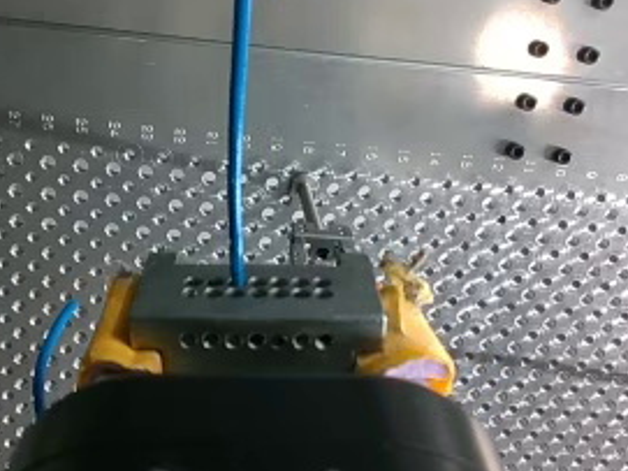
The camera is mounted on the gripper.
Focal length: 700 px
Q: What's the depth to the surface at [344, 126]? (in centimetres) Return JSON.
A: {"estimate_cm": 45.2}
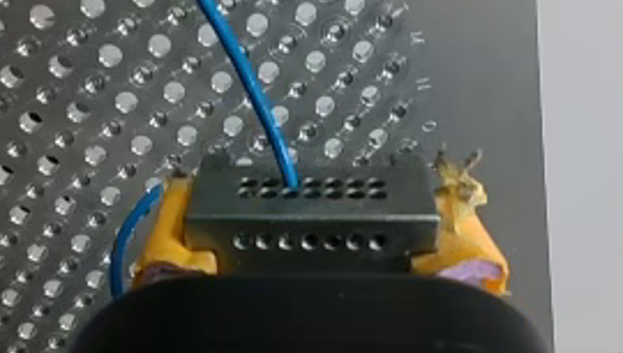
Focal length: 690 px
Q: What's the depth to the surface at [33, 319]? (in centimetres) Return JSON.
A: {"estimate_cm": 33.3}
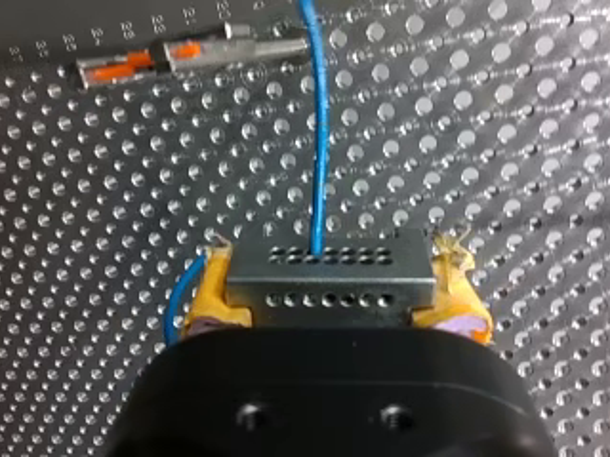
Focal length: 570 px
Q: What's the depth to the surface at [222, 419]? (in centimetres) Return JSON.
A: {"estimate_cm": 7.5}
